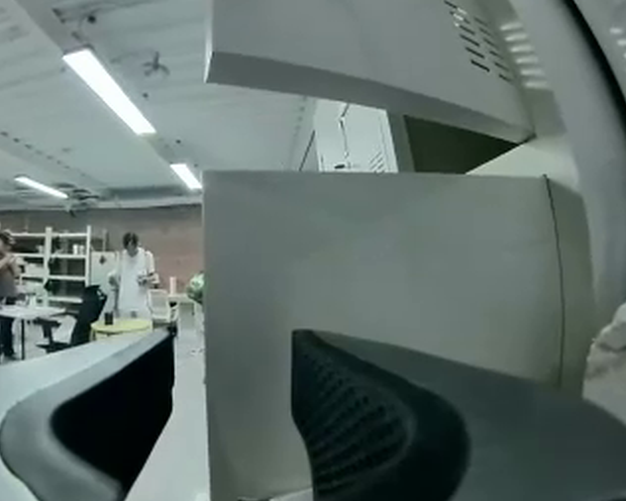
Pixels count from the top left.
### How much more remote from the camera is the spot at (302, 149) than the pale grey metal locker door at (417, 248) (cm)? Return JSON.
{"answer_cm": 393.1}

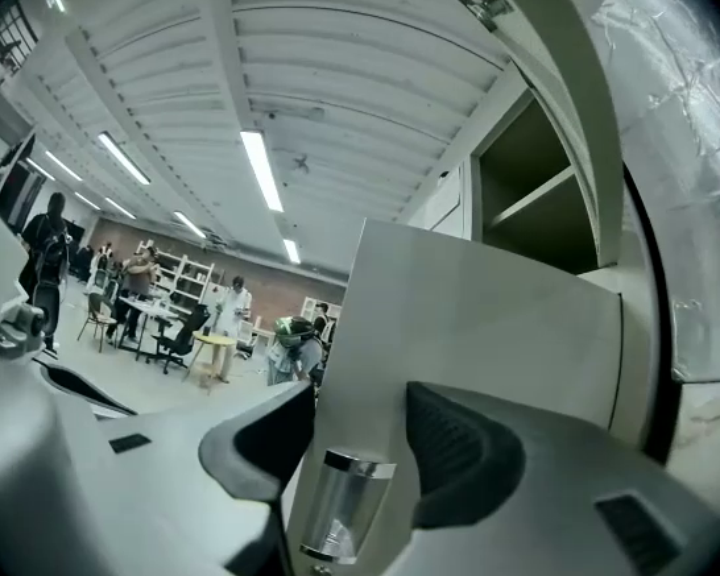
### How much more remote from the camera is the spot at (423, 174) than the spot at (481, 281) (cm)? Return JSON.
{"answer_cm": 175.5}

